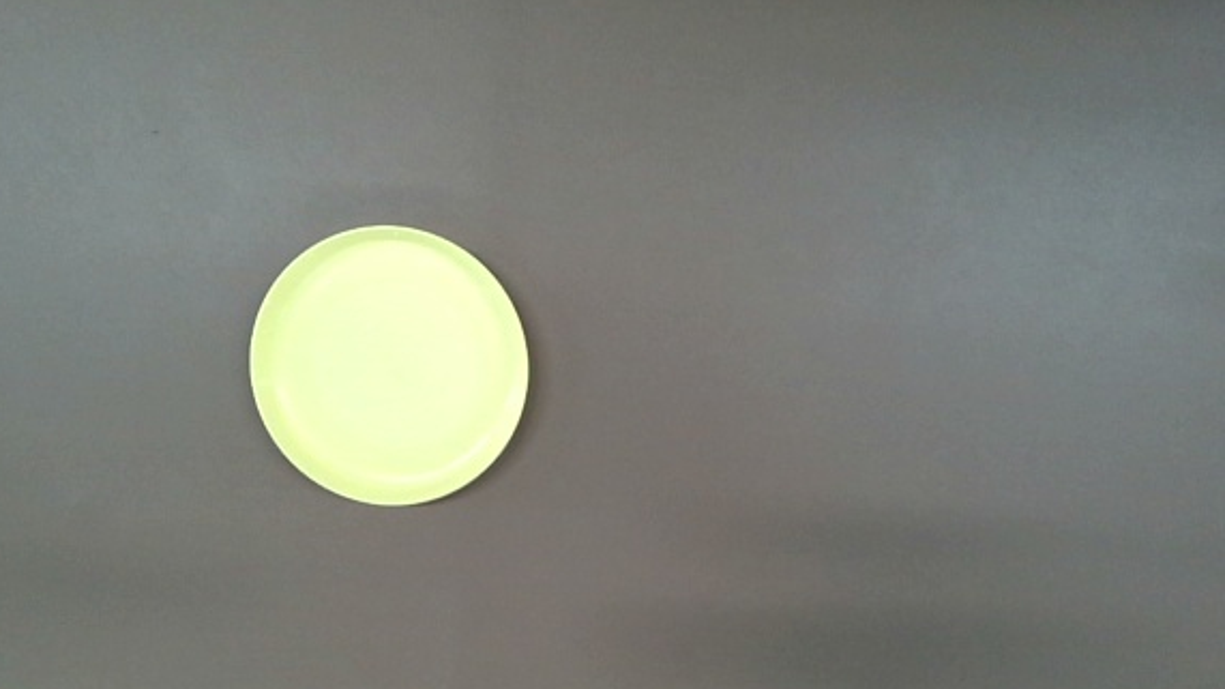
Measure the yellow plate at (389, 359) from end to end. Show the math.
True size ≈ 18.4 cm
Opposite edges: (291, 267), (488, 464)
Size in pixels = √((488 - 291)² + (464 - 267)²) = 279 px
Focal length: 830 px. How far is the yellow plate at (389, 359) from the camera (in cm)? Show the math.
Distance = focal length × true size / size in pixels = 830 × 18.4 / 279 = 54.7 cm
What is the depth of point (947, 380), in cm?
56.3
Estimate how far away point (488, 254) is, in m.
0.552
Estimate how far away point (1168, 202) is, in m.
0.540
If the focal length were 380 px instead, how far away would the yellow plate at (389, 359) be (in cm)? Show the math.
Distance = focal length × true size / size in pixels = 380 × 18.4 / 279 = 25.1 cm
